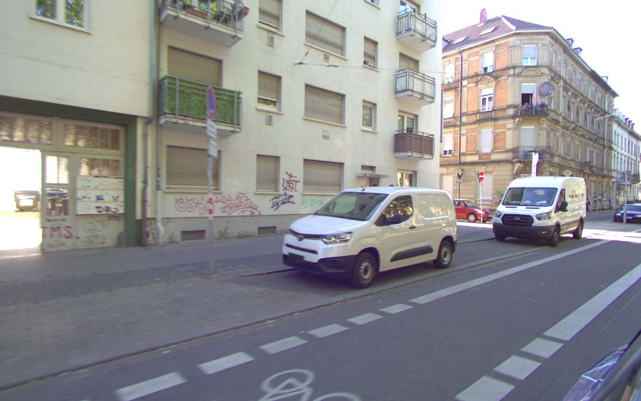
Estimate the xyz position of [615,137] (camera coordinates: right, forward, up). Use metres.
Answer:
(38.16, 47.36, 7.88)

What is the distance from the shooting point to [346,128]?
14.7 metres

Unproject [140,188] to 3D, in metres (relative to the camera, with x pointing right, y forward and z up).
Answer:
(-4.91, 9.46, 0.30)

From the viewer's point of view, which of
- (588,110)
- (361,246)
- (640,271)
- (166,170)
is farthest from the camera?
(588,110)

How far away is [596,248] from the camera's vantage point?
451 inches

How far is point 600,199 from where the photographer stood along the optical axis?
44492 mm

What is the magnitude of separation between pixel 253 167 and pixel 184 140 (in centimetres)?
243

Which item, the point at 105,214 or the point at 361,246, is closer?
the point at 361,246

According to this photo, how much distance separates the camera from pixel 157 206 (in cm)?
974

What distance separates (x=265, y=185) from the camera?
12377 millimetres

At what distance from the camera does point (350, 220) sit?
649 cm

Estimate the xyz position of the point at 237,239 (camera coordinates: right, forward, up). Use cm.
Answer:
(-258, 1093, -117)

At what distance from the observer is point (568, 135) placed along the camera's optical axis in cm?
3499

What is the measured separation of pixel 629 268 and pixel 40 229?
13.7m

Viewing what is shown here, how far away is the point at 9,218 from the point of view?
634 inches

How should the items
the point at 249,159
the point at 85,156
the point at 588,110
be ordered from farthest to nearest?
1. the point at 588,110
2. the point at 249,159
3. the point at 85,156

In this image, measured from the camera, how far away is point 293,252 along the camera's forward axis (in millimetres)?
6521

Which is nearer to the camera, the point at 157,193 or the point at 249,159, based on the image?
the point at 157,193

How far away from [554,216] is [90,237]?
47.4 feet

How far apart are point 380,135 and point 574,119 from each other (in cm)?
3043

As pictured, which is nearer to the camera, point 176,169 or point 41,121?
point 41,121

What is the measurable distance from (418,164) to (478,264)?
1014 cm

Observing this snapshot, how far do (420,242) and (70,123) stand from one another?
8896 mm
